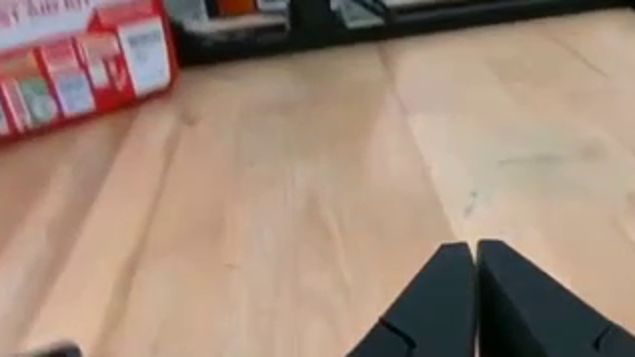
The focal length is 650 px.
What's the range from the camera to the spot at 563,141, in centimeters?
The depth is 45.7 cm.
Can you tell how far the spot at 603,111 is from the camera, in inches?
It's about 19.3 in away.
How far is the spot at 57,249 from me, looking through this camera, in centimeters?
Approximately 44.0 cm.
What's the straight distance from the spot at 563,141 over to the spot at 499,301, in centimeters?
Around 41.1 cm, point to point.
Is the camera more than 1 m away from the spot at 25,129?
No.
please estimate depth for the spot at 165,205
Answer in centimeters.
47.1 cm from the camera.
